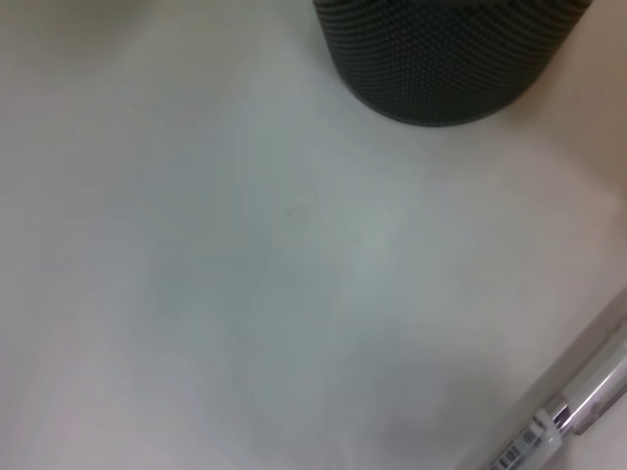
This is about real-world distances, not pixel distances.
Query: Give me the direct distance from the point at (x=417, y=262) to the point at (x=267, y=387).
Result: Close to 6.7 centimetres.
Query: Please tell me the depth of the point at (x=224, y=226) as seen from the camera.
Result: Roughly 21.2 centimetres.
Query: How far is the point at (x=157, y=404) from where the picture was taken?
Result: That's 21.2 centimetres.
